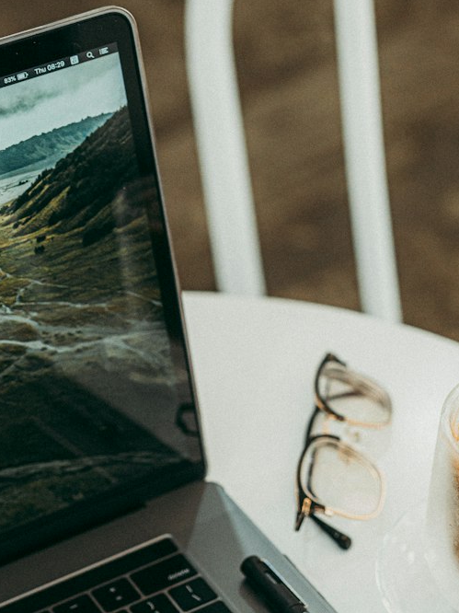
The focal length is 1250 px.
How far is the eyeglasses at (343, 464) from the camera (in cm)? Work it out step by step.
Endpoints: (362, 374), (330, 539)
Actual size ≈ 10.7 cm
Size in the image = √((362 − 330)² + (539 − 374)²) = 168 px
Distance = focal length × actual size / size in the image = 1250 × 10.7 / 168 = 79.6 cm
